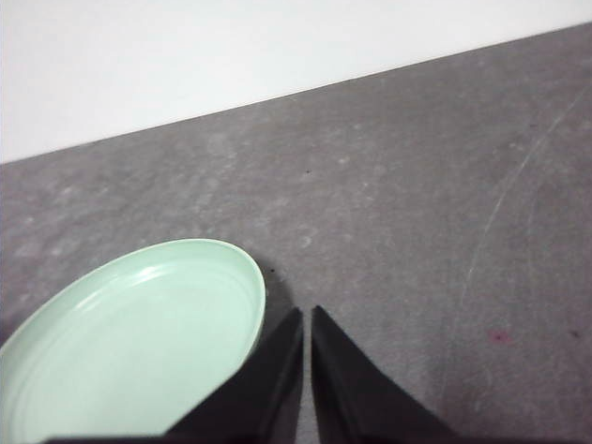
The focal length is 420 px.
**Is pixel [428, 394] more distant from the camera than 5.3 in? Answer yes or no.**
Yes.

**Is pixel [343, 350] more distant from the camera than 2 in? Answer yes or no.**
Yes.

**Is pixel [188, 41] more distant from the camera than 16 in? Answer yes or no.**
Yes.

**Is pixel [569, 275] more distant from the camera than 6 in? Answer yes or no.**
Yes.

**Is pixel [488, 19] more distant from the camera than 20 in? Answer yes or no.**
Yes.

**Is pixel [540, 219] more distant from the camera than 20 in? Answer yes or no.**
No.

